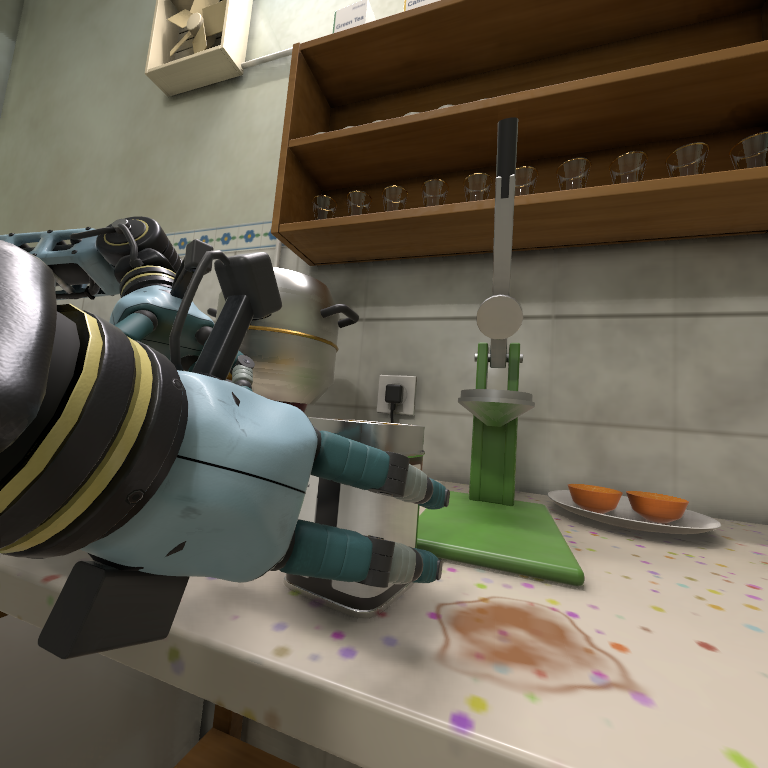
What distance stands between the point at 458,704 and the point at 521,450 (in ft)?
1.90

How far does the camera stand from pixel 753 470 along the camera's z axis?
56.4 centimetres

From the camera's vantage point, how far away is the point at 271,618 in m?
0.20

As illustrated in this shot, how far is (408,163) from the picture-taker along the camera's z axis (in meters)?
0.76

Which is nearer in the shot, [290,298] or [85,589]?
[85,589]

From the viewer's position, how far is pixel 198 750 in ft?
2.25

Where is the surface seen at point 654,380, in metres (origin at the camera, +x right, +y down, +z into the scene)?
(0.480, -0.006, 0.621)

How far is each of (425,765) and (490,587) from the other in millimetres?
136

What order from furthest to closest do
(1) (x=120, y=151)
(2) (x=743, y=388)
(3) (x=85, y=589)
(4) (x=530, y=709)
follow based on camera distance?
(1) (x=120, y=151) → (2) (x=743, y=388) → (4) (x=530, y=709) → (3) (x=85, y=589)

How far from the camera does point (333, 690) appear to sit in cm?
15.1

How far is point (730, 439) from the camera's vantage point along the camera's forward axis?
0.58 m

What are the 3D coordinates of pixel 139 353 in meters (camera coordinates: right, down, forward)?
(-0.064, -0.008, 0.092)

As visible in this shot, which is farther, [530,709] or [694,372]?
[694,372]

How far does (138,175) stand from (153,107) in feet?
0.78

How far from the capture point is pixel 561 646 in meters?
0.19

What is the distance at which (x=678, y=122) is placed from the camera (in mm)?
612

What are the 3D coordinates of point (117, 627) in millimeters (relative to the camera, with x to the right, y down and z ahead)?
(-76, 70, 100)

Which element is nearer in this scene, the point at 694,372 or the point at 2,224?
the point at 694,372

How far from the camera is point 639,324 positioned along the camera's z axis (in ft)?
2.09

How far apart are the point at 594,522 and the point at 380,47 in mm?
991

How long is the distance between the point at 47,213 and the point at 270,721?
5.891 ft

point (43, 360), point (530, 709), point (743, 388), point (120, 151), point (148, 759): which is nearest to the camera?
point (43, 360)

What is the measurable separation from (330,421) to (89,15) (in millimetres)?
2119
